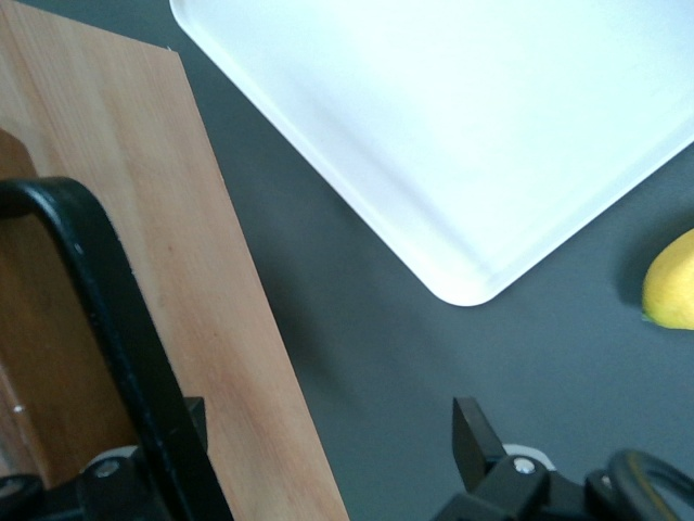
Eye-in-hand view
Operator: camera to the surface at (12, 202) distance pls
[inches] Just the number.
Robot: 4.1
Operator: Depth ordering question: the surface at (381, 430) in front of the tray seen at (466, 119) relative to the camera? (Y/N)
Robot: N
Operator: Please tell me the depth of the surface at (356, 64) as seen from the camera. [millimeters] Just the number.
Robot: 325
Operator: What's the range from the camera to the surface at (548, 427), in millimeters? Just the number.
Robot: 346
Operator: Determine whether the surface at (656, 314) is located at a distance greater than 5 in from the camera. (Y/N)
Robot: Y
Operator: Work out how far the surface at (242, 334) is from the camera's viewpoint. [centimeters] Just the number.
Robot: 20.1
